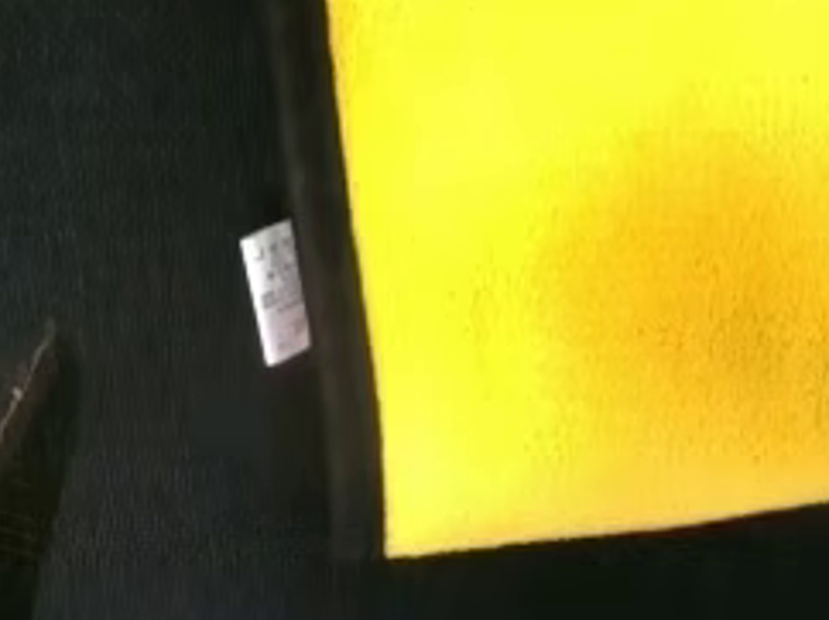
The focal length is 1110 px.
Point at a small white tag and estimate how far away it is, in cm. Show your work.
Pixel: (265, 248)
Opposite edges: (264, 230), (290, 357)
Size in pixels = √((290 - 264)² + (357 - 230)²) = 130 px
Actual size ≈ 2.4 cm
Distance from the camera = focal length × actual size / size in pixels = 1110 × 2.4 / 130 = 20.5 cm
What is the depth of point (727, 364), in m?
0.193
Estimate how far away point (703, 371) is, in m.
0.193
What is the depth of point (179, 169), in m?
0.201
